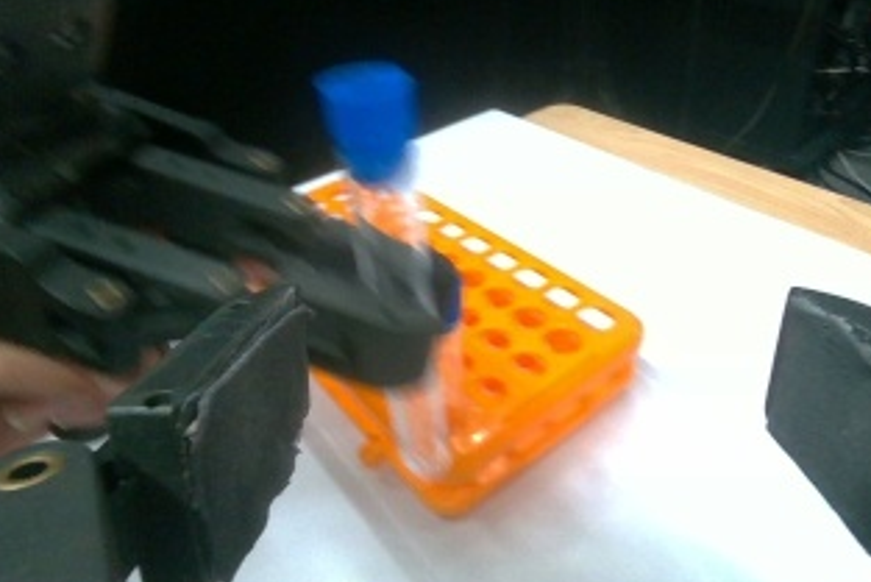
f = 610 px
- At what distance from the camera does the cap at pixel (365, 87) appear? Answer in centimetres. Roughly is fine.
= 11
